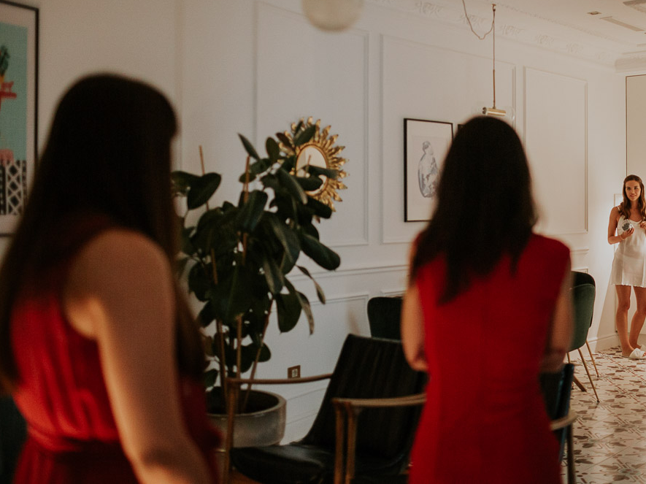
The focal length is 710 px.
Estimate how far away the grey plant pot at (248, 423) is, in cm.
324.8
